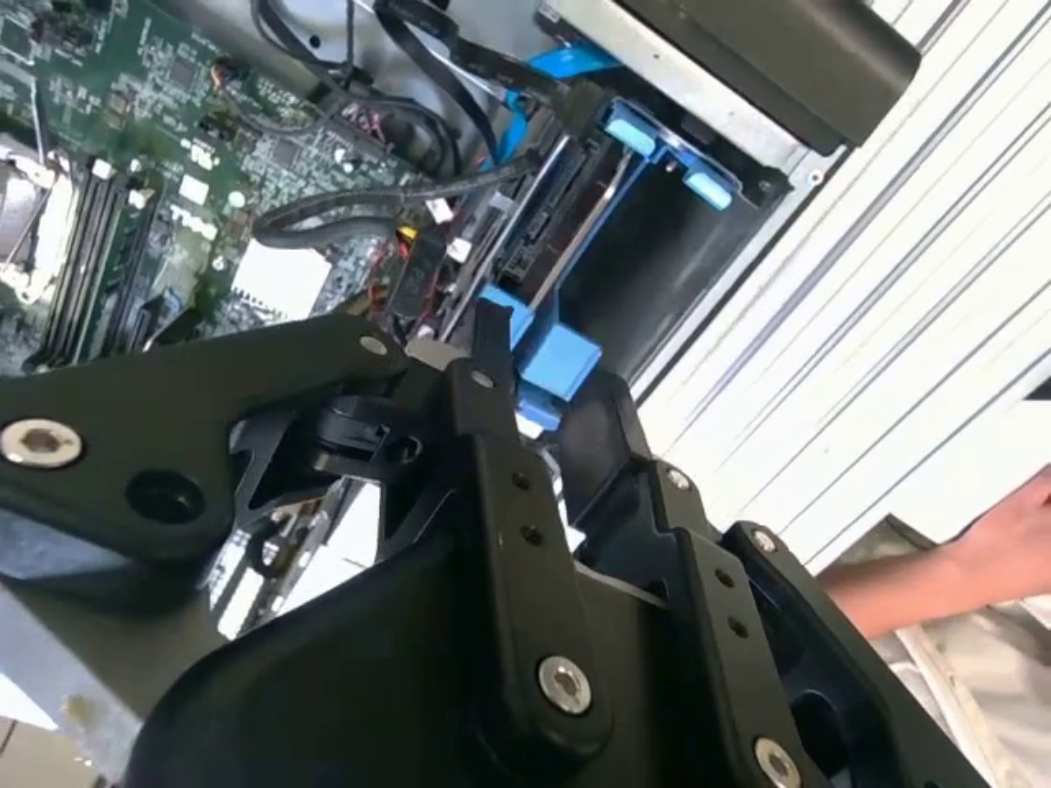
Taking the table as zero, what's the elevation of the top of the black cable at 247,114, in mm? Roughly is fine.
17 millimetres.
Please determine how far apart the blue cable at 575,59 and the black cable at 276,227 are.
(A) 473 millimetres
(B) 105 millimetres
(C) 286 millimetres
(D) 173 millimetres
(B) 105 millimetres
